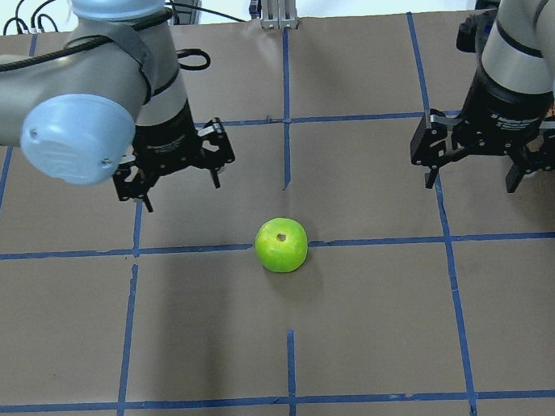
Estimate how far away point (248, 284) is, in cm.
85.8
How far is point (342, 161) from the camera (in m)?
0.941
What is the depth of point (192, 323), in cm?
84.1
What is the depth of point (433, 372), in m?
0.790
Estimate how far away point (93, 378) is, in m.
0.812
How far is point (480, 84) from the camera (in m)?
0.510
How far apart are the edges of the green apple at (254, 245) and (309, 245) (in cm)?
7.9
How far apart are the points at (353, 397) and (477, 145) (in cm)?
38.7
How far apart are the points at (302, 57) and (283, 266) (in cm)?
43.3
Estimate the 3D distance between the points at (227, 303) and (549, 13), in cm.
58.8
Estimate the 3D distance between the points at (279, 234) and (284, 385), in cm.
21.6
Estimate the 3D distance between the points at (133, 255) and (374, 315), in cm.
38.5
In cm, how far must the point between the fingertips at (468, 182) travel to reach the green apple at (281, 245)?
28.0
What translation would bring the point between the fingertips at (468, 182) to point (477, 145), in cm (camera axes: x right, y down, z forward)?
-1.9, -2.6, -8.5
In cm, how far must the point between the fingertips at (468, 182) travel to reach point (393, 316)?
25.3
